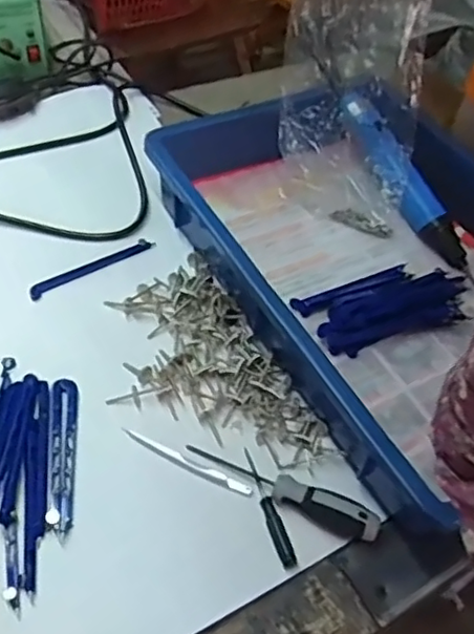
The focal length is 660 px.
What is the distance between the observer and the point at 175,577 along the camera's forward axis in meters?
0.471

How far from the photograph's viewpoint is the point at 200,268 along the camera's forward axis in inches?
24.55

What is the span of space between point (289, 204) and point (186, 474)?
317 millimetres

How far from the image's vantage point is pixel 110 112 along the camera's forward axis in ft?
2.406

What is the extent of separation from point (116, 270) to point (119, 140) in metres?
0.177

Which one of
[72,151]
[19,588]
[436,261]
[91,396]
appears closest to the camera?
[19,588]

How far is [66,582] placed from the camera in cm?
44.7

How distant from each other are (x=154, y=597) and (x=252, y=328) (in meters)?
0.231

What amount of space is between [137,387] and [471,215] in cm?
39.4

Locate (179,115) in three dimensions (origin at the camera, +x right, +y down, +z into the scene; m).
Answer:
(-0.070, -0.247, 0.803)

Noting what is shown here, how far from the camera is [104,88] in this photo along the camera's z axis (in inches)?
30.51

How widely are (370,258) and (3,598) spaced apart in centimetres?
43.2

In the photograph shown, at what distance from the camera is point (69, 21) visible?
921mm

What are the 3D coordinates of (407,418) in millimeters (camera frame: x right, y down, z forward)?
(137, 81, 537)

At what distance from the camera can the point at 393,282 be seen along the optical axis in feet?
1.958

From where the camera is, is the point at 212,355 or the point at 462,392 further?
the point at 212,355

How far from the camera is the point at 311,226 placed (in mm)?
676

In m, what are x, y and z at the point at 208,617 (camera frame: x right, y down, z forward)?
(-0.020, 0.204, 0.454)

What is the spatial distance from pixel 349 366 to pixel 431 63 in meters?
0.546

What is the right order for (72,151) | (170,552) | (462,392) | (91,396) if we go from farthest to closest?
(72,151)
(91,396)
(170,552)
(462,392)

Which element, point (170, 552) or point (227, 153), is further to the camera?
point (227, 153)

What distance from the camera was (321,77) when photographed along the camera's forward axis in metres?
0.693

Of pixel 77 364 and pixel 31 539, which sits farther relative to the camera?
pixel 77 364
